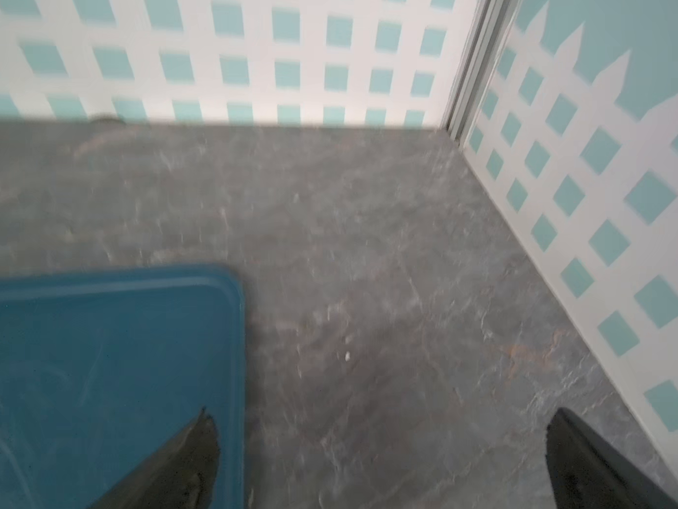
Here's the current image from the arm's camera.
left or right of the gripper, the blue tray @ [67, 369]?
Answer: Left!
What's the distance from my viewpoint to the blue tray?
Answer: I'd say 19.7 cm.
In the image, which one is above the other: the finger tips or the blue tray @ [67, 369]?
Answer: The blue tray @ [67, 369] appears above the finger tips in the image.
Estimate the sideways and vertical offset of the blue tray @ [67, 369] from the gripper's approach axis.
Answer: It's 18.8 cm left and 5.9 cm down in the gripper's frame.
